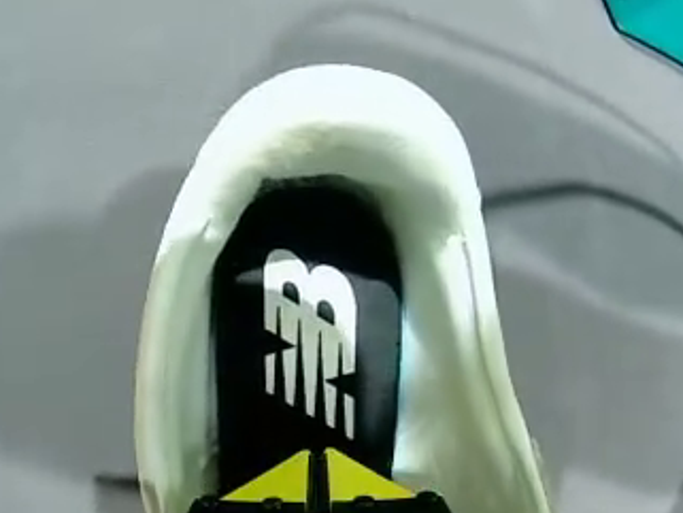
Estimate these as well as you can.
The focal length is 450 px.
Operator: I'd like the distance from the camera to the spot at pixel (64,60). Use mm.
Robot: Around 174 millimeters
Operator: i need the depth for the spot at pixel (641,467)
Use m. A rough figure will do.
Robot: Around 0.20 meters
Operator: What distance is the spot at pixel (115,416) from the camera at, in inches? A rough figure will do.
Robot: Around 6 inches
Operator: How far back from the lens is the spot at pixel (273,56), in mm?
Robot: Around 196 millimeters
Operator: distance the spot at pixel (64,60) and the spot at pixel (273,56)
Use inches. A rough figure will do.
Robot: Around 4 inches
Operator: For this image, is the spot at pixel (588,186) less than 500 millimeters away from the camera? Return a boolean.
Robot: True
